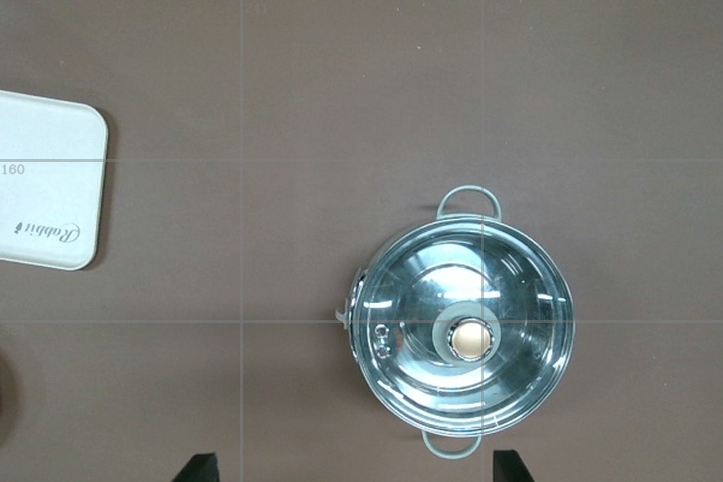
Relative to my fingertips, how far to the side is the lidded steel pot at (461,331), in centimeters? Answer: For the lidded steel pot at (461,331): 9 centimeters right.
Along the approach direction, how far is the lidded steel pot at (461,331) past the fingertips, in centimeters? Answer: That'd be 29 centimeters.
